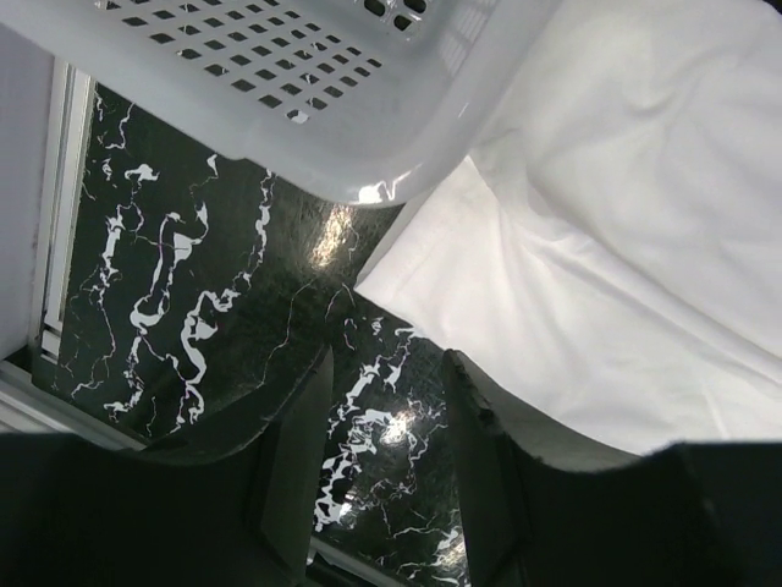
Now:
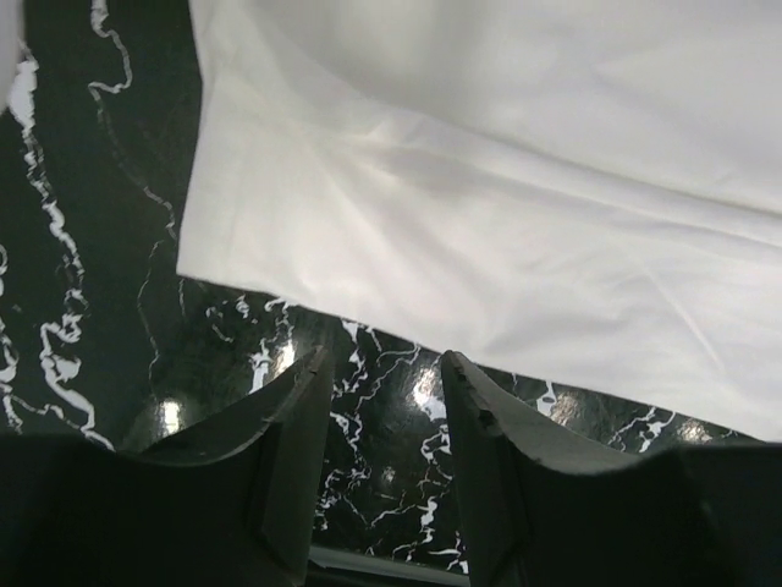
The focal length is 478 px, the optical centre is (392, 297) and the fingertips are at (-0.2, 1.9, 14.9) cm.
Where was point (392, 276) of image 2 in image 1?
[513, 339]
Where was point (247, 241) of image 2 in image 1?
[419, 283]
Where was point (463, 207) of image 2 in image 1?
[590, 309]
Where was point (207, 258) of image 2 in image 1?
[384, 286]
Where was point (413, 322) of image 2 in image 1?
[513, 375]
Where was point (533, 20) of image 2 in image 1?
[691, 200]
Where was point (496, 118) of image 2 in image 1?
[642, 255]
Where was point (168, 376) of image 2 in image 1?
[284, 360]
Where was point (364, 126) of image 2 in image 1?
[554, 237]
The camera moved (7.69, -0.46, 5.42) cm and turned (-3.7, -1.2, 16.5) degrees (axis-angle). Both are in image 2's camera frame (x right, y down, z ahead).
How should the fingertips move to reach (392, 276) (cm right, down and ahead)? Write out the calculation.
In image 1: (513, 339)
Lens distortion: small
Corrected for the turn = (513, 339) rotated by (3.7, 1.2, -16.5) degrees = (526, 271)
Shift in x = 526 - 392 = 134 px
Pixels from centre = 526 - 392 = 134 px
Depth = (focal length × move right - pixels from centre × move ahead) / shift = (478 × 7.69 - 134 × 5.42) / 134 = (3675.82 - 726.28) / 134 = 2949.54 / 134 = 22.0 cm
Right of the camera = (x - centre x) × depth / focal length = (392 - 392) × 22.0 / 478 = 0.0 cm
Down from the camera = (y - centre y) × depth / focal length = (276 - 297) × 22.0 / 478 = -1.0 cm
Offset = (right, down, depth) - fingertips = (0.0, -1.0, 22.0) - (-0.2, 1.9, 14.9) = (0.2, -2.9, 7.1) cm
Between the fingers? no
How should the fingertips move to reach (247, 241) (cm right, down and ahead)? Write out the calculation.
In image 1: (419, 283)
Lens distortion: small
Corrected for the turn = (419, 283) rotated by (3.7, 1.2, -16.5) degrees = (420, 244)
Shift in x = 420 - 247 = 173 px
Pixels from centre = 420 - 392 = 28 px
Depth = (focal length × move right - pixels from centre × move ahead) / shift = (478 × 7.69 - 28 × 5.42) / 173 = (3675.82 - 151.76) / 173 = 3524.06 / 173 = 20.4 cm
Right of the camera = (x - centre x) × depth / focal length = (247 - 392) × 20.4 / 478 = -6.2 cm
Down from the camera = (y - centre y) × depth / focal length = (241 - 297) × 20.4 / 478 = -2.4 cm
Offset = (right, down, depth) - fingertips = (-6.2, -2.4, 20.4) - (-0.2, 1.9, 14.9) = (-6.0, -4.3, 5.5) cm
Between the fingers? no
